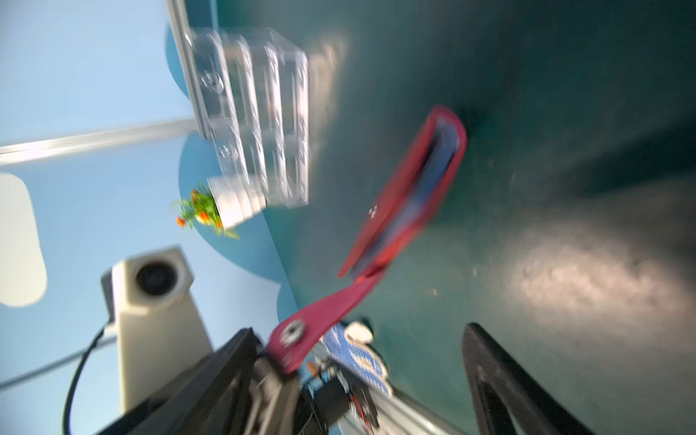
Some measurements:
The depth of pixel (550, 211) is 4.3 inches.
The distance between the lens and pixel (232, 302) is 27.7 inches.
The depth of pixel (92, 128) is 24.0 inches.
